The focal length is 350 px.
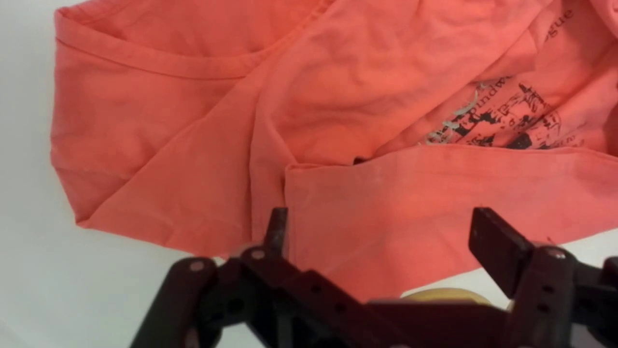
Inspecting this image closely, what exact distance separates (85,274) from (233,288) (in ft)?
0.706

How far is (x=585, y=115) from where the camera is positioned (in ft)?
0.852

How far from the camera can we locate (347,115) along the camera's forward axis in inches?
9.29

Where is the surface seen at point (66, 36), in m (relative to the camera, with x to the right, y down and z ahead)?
(-0.127, -0.072, 0.185)

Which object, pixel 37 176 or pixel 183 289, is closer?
pixel 183 289

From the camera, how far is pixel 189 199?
24.6cm

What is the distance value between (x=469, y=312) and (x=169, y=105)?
19.6 centimetres

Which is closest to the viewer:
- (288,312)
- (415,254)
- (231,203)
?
(288,312)

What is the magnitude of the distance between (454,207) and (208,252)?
19.3cm

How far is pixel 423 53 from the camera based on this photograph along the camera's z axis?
0.221 meters

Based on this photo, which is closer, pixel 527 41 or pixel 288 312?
pixel 288 312

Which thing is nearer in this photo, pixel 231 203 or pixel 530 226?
pixel 231 203

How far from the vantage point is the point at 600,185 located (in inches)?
11.68

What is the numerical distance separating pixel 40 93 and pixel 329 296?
0.712 feet

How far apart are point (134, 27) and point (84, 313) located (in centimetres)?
22.4

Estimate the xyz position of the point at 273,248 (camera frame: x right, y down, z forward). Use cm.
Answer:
(-1.3, 2.6, 12.2)

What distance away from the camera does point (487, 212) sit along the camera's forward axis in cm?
14.8

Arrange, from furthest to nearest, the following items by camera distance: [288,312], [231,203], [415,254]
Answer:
1. [415,254]
2. [231,203]
3. [288,312]

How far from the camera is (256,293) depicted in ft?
0.372

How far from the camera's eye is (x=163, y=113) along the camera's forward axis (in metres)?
0.219

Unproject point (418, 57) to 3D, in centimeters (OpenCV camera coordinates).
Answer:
(6.8, -7.3, 22.1)

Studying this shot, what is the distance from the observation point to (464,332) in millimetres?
85

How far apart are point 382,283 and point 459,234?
0.248 ft
